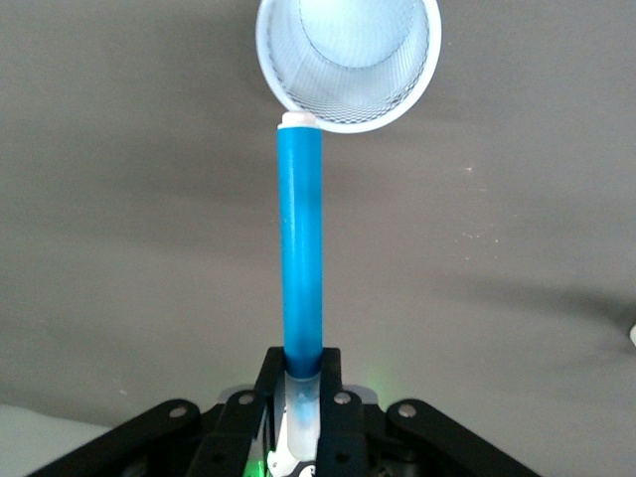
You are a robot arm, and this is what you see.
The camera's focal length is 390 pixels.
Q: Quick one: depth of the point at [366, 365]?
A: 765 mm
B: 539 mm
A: B
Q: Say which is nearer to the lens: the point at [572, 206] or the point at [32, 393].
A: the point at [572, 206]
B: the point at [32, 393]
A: A
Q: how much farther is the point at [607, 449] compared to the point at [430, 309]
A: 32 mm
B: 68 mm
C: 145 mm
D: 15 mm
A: C
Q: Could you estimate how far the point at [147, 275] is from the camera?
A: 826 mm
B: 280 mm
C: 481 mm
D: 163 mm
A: C
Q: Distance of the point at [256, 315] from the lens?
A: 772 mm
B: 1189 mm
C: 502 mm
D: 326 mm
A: C
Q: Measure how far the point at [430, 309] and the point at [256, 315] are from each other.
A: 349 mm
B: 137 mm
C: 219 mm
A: C
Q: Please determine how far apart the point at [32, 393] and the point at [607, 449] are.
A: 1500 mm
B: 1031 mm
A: B
